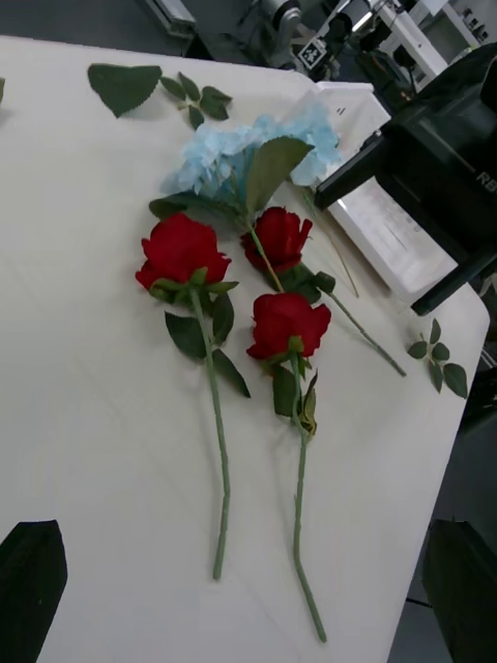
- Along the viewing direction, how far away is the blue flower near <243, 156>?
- 45.9 centimeters
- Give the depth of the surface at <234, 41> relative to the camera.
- 231.0 centimeters
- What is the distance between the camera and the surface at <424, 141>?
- 25.5 centimeters
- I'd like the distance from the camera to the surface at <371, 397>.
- 52.3 centimeters
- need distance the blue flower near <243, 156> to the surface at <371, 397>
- 33.3 centimeters
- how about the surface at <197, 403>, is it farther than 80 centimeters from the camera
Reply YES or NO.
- NO
